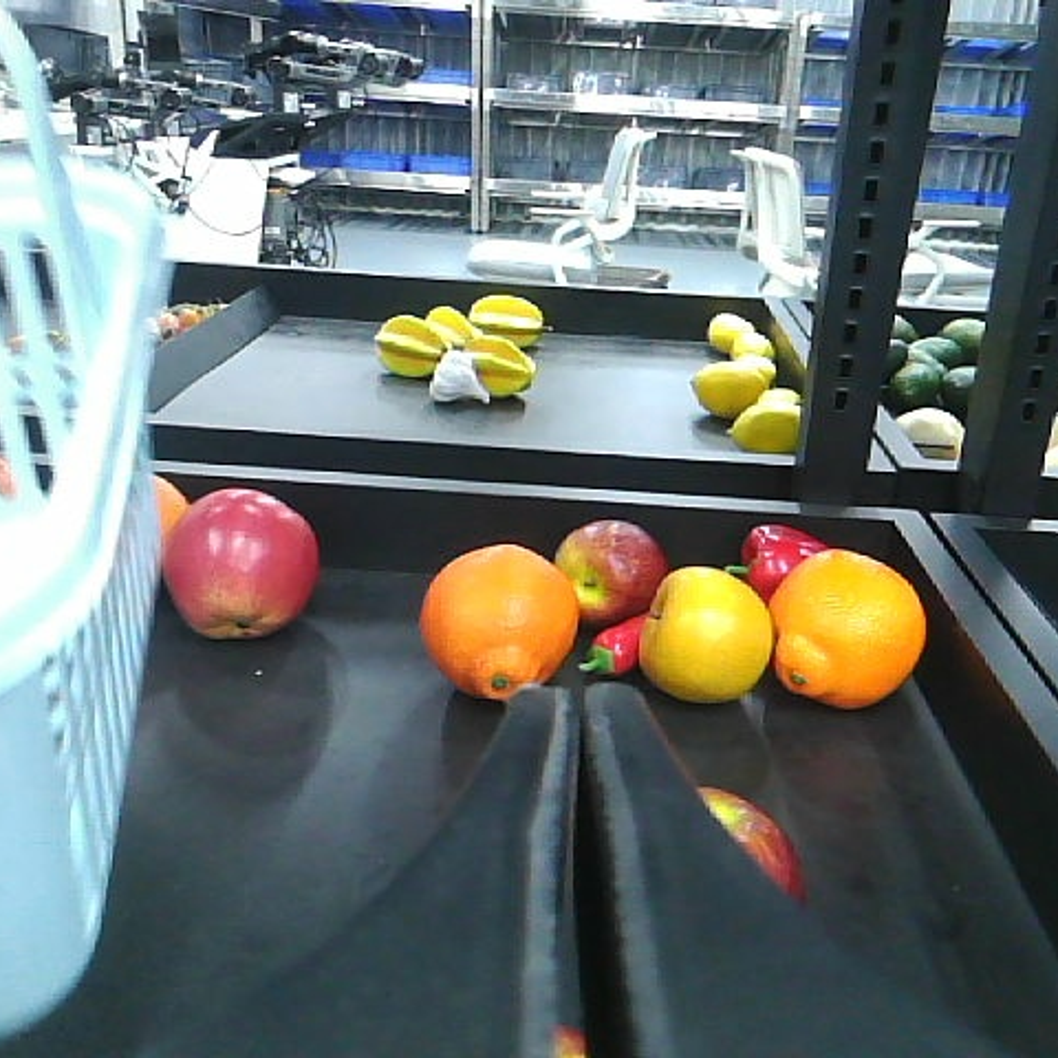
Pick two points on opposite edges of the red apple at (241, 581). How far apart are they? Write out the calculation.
Real span ≈ 9.7 cm
Edge pixels: (241, 488), (241, 638)
Span in the image = 638 - 488 = 150 px
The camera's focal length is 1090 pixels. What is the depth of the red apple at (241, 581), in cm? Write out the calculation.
Depth = focal length · real span / span in the image = 1090 · 9.7 / 150 = 70.5 cm
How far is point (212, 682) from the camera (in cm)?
67.5
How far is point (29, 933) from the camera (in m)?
0.308
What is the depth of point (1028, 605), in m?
0.687
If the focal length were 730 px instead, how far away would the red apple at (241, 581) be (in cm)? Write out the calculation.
Depth = focal length · real span / span in the image = 730 · 9.7 / 150 = 47.2 cm
